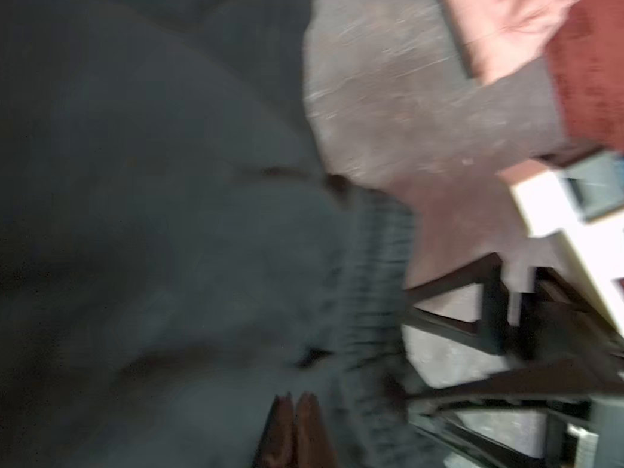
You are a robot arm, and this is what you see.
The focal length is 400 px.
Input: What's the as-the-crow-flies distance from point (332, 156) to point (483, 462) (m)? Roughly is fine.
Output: About 0.18 m.
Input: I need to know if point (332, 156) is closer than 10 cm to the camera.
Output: No
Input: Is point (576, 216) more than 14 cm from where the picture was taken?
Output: Yes
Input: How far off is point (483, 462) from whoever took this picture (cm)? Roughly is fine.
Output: I'd estimate 20 cm.
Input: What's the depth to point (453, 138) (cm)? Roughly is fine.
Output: Somewhere near 39 cm.
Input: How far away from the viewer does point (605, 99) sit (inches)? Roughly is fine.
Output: Close to 23 in.
